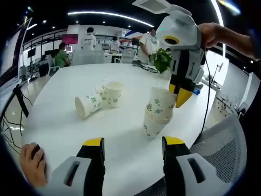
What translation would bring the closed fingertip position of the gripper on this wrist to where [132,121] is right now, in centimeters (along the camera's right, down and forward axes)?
(0.3, 2.8, 16.4)

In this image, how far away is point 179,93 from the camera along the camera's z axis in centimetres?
16.4

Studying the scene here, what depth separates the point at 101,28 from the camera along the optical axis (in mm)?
3189

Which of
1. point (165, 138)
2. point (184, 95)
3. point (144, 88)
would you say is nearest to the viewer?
point (165, 138)

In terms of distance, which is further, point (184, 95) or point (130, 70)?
point (130, 70)

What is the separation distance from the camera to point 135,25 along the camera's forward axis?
3725 millimetres

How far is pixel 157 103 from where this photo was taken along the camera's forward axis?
0.174 meters

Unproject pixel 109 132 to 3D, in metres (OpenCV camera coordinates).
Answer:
(-0.066, 0.101, 0.231)

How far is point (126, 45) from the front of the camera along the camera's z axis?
169.98 inches

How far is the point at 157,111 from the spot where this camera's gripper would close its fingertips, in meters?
0.083

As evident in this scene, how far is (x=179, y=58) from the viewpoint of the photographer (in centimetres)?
15.4

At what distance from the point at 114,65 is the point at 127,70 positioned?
0.869 feet

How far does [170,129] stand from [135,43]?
4303 millimetres

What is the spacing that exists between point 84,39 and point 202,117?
263.1cm

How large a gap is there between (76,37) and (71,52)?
522 mm

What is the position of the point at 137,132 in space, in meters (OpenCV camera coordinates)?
(0.015, 0.105, 0.247)

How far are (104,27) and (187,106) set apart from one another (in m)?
5.069

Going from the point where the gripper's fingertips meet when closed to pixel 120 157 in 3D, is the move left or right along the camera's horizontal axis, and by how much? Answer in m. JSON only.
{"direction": "left", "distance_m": 0.028}

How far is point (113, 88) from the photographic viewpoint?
0.308 meters

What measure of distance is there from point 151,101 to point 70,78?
61.8 cm

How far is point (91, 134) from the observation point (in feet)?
0.686

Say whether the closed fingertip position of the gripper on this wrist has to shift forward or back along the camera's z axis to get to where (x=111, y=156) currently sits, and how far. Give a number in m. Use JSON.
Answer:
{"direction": "forward", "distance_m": 0.046}

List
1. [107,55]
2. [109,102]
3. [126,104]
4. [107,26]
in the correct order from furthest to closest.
[107,26] > [107,55] > [126,104] > [109,102]

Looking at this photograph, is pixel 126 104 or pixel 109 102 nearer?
pixel 109 102

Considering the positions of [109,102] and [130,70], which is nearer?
[109,102]

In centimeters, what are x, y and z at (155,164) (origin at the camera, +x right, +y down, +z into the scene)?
(5.7, 16.4, 16.4)

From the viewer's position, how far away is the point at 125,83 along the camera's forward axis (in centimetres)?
54.8
